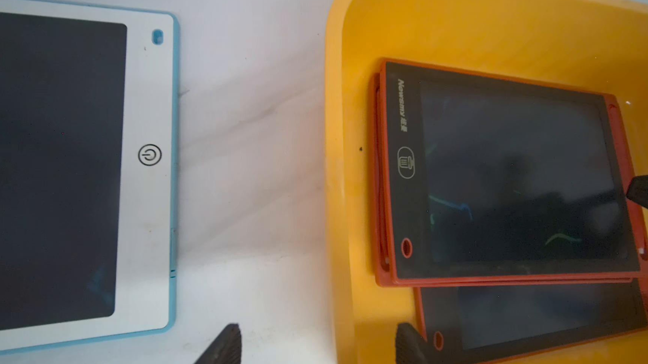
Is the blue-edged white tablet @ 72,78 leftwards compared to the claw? yes
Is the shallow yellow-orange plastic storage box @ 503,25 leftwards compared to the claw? no
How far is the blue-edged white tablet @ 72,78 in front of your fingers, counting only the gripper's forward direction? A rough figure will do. 10 centimeters
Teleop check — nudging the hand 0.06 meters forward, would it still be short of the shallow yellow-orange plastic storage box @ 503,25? yes
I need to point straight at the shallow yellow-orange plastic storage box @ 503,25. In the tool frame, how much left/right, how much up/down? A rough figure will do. 12 centimeters to the right, then 11 centimeters up
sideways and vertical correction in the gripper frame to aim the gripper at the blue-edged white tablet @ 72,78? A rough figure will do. 15 centimeters to the left, then 8 centimeters up
